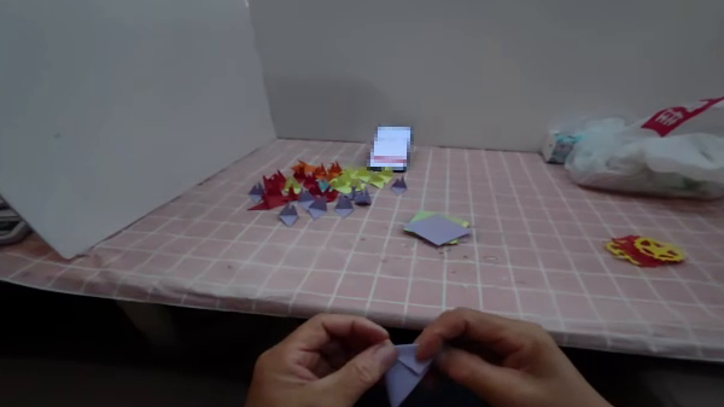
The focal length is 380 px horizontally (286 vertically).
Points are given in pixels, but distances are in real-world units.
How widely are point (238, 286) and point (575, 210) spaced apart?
1.728ft

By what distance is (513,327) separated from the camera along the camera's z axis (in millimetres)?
207

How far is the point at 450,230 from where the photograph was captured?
52.1cm

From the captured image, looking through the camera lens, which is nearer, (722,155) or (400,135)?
(722,155)

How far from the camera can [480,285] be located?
1.357ft

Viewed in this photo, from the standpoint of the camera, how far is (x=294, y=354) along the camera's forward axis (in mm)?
211

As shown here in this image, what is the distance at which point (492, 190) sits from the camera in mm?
667

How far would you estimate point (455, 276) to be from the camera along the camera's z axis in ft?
1.418

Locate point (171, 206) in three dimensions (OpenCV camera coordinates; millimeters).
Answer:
(-303, 9, 625)

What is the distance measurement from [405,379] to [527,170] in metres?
0.664

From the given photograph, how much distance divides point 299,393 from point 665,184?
712mm

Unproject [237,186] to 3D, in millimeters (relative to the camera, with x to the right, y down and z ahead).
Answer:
(-215, -36, 678)

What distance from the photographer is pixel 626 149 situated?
618mm

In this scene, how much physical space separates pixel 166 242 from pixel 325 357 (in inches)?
14.46

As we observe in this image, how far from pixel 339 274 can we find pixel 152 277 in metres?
0.216

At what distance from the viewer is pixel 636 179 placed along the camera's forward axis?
61.9 centimetres

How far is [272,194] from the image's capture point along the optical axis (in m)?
0.630

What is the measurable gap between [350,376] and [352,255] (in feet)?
0.899

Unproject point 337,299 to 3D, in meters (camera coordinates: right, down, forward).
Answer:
(-0.026, 0.138, 0.398)
